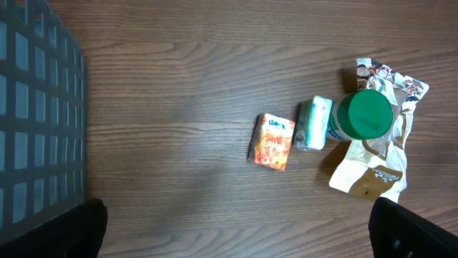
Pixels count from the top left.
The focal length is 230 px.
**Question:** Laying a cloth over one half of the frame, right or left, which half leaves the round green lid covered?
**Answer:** right

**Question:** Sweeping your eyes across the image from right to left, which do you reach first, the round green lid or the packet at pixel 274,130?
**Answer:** the round green lid

